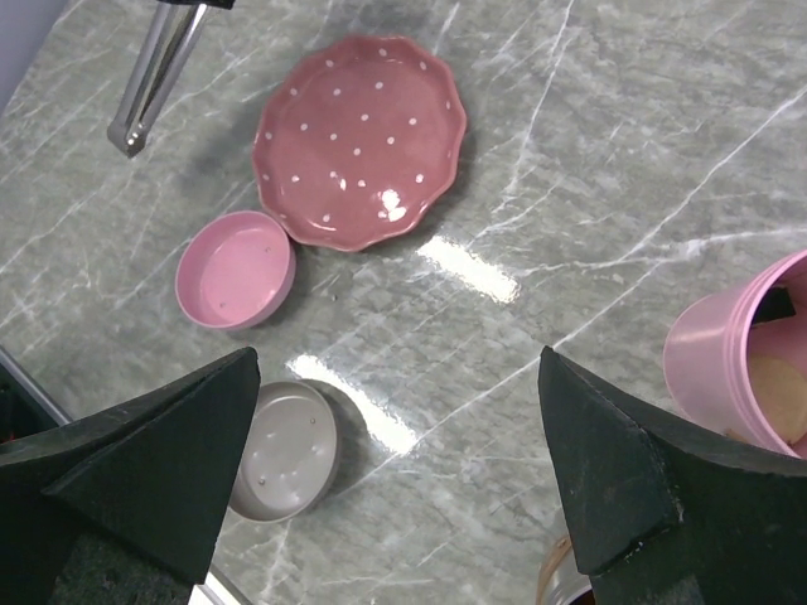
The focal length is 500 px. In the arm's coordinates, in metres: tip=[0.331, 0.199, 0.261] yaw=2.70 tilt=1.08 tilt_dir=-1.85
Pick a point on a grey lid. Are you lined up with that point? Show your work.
Grey lid: pixel (286, 472)
Going straight down, the gripper lands at: (504, 377)
Error right in the picture ≈ -0.185 m
Error up in the picture ≈ -0.079 m
Picture right, in the arm's axes = (cos(yaw), sin(yaw)) = (cos(2.70), sin(2.70)) = (-0.904, 0.427)
Picture up, in the arm's axes = (-sin(yaw), cos(yaw)) = (-0.427, -0.904)
Move = error right · picture right + error up · picture up = -0.185 · (-0.904, 0.427) + (-0.079) · (-0.427, -0.904) = (0.201, -0.008) m
Target = tip + move = (0.331, 0.199) + (0.201, -0.008) = (0.532, 0.191) m
Distance to move = √(0.201² + (-0.008)²) = 0.201 m
Lined up (within 0.02 m)? 0.201 ≥ 0.02, so no
